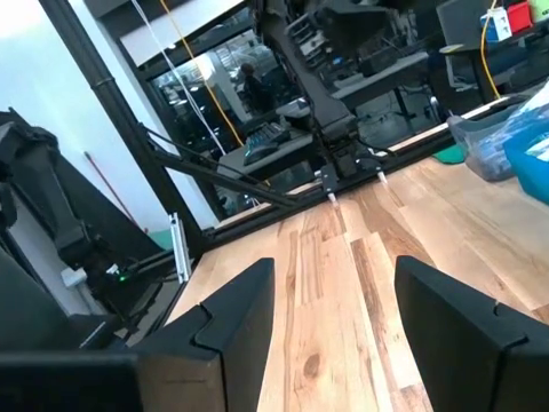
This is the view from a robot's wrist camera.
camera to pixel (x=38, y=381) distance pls 37 mm
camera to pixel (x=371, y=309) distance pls 384 mm
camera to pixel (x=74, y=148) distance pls 3634 mm
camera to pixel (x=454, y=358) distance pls 70 mm
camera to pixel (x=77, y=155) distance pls 3649 mm
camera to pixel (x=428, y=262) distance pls 410 mm
